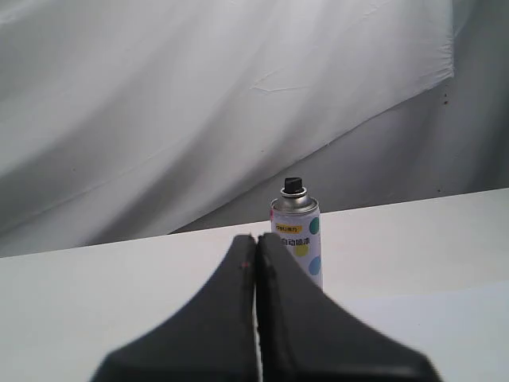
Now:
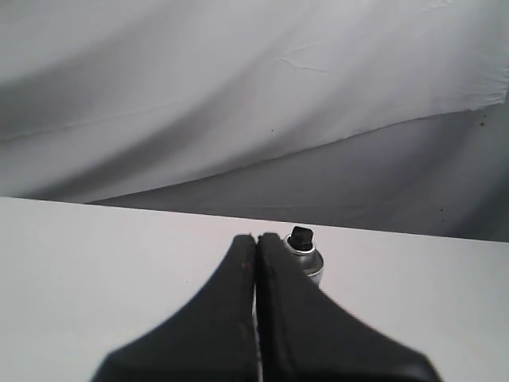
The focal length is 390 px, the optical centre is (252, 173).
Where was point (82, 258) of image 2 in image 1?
[119, 277]
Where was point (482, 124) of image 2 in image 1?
[445, 102]
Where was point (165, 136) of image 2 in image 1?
[170, 179]
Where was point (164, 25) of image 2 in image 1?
[148, 85]
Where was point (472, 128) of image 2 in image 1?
[437, 106]
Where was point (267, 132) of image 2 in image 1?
[258, 154]
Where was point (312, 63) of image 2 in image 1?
[280, 85]
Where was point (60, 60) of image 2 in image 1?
[68, 136]
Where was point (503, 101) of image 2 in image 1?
[452, 74]
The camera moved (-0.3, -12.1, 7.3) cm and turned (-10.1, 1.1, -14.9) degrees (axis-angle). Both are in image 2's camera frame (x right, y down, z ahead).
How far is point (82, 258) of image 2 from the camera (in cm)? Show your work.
Same point in image 1: (119, 277)
Lens distortion: small
Without the rotation = (119, 277) rotated by (10.1, -1.1, 14.9) degrees = (101, 170)
Shift in y = 170 - 258 = -88 px
Pixels from centre = 170 - 173 = -3 px
Depth = (focal length · move down - pixels from centre · move ahead) / shift = (390 · (-12.1) - (-3) · 7.3) / (-88) = (-4719 - (-21.9)) / (-88) = -4697.1 / (-88) = 53.4 cm
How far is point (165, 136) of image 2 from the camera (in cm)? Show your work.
Same point in image 1: (170, 179)
Lens distortion: small
Without the rotation = (170, 179) rotated by (10.1, -1.1, 14.9) degrees = (171, 87)
Shift in y = 87 - 136 = -49 px
Pixels from centre = 87 - 173 = -86 px
Depth = (focal length · move down - pixels from centre · move ahead) / shift = (390 · (-12.1) - (-86) · 7.3) / (-49) = (-4719 - (-627.8)) / (-49) = -4091.2 / (-49) = 83.5 cm
